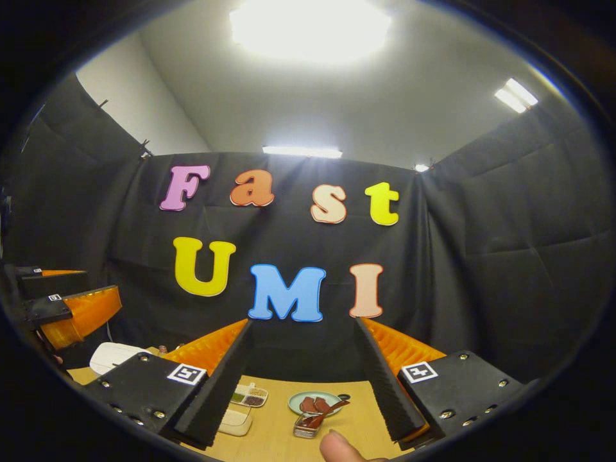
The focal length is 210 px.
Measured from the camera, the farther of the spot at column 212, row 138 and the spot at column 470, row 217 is the spot at column 212, row 138.
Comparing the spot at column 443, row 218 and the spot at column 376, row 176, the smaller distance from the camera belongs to the spot at column 443, row 218.
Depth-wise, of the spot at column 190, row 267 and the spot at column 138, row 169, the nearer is the spot at column 190, row 267.
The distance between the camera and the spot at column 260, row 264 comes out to 91.6cm.
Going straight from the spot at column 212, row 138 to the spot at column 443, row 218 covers 343.0cm.
